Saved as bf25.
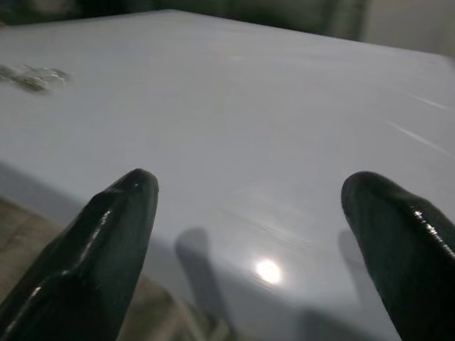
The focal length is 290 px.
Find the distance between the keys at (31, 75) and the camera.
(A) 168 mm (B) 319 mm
B
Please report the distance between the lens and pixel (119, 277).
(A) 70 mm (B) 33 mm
A
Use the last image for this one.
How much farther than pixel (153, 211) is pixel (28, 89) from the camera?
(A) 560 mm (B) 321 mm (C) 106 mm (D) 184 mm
D
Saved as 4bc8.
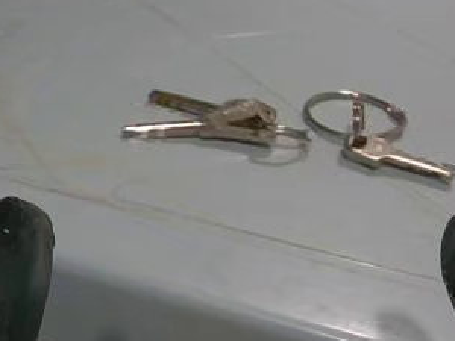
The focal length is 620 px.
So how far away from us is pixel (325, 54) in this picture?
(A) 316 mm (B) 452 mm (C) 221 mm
A
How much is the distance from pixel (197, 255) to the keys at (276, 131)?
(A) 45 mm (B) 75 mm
B
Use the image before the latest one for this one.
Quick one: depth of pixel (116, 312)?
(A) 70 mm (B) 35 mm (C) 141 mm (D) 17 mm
A
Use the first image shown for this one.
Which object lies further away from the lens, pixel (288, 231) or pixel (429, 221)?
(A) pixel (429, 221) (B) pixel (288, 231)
B
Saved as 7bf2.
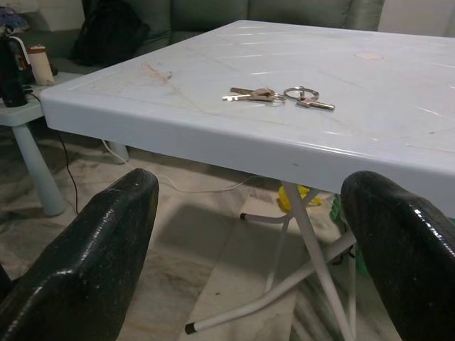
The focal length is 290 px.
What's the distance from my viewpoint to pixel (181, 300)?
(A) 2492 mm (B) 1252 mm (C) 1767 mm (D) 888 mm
D
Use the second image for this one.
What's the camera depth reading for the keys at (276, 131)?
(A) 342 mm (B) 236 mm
B
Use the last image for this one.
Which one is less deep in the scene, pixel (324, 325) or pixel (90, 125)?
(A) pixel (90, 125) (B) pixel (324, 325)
A
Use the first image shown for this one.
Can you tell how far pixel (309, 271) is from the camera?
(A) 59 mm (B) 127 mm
B
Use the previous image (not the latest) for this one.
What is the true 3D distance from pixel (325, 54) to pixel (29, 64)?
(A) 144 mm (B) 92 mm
A
